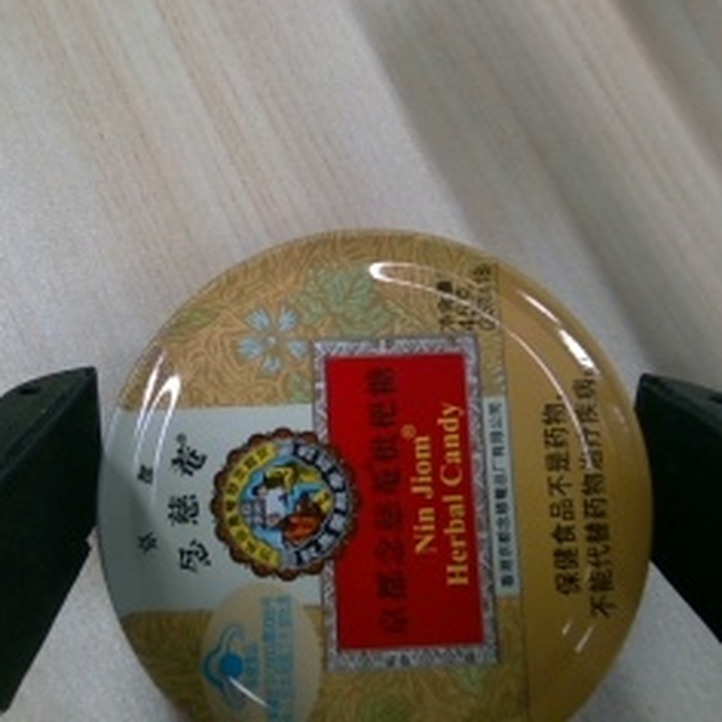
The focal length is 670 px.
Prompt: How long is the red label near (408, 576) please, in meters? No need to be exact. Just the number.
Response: 0.04

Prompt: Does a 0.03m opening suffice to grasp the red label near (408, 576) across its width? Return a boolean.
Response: True

